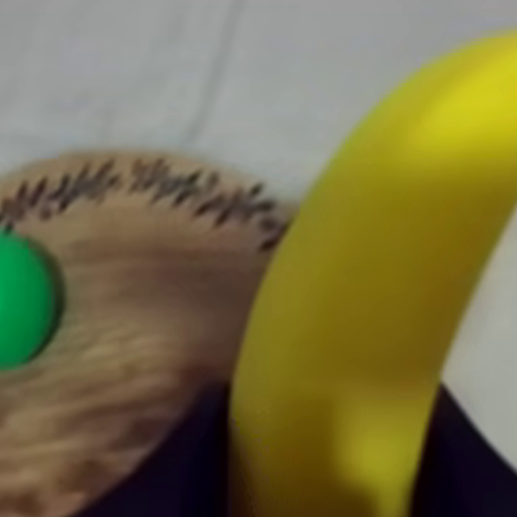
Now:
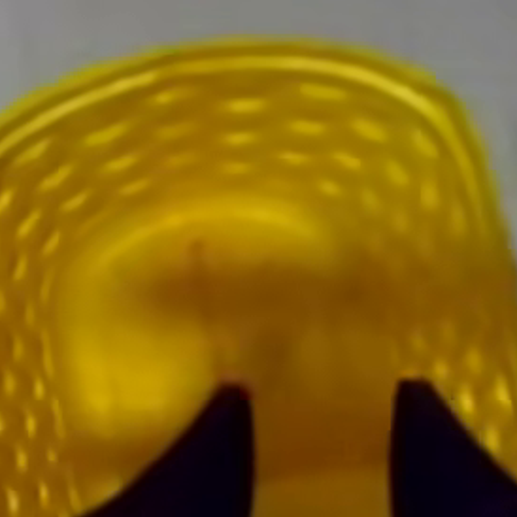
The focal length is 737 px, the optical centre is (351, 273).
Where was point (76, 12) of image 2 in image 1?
out of view
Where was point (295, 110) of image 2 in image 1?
out of view
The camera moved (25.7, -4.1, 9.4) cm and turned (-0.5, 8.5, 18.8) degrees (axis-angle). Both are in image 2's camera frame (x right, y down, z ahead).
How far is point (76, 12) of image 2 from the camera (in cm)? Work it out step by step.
In image 1: out of view, so can't triangulate
Depth ≈ 32.9 cm
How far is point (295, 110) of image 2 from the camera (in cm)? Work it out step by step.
In image 1: out of view, so can't triangulate
Depth ≈ 25.8 cm
